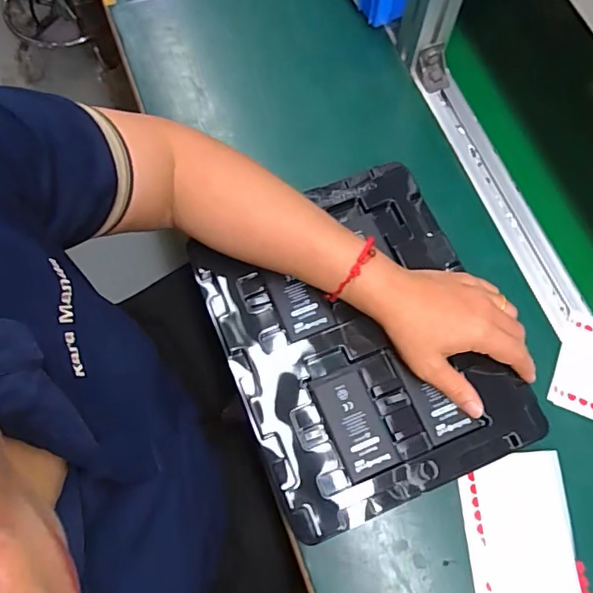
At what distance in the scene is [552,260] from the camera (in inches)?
20.54

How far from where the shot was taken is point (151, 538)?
11.91 inches

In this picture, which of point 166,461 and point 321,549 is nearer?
point 166,461

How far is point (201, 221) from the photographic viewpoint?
41.5cm

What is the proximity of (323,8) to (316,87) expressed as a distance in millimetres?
114

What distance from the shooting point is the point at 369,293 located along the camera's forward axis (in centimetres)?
40.8

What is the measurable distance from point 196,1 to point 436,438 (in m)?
0.57

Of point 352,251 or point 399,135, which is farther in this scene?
point 399,135

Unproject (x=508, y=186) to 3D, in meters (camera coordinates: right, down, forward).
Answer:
(0.229, -0.119, 0.555)

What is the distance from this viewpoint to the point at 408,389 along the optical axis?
42.8 cm

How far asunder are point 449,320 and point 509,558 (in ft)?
0.68

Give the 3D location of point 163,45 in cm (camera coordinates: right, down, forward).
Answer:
(-15.4, -29.2, 59.7)

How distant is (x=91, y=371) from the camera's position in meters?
0.30

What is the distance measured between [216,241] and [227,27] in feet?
1.09

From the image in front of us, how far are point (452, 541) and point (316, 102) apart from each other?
1.512 feet

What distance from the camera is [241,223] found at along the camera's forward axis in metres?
0.41

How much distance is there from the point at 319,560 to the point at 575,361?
29.3 cm

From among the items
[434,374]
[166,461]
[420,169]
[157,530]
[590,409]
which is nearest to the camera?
[157,530]

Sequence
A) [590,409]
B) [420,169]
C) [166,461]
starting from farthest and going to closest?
[420,169]
[590,409]
[166,461]

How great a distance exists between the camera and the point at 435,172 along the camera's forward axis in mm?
556

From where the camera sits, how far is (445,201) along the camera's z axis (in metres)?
0.55

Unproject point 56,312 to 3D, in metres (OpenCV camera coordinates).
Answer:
(-0.138, 0.009, 0.296)

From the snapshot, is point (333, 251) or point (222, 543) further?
point (222, 543)
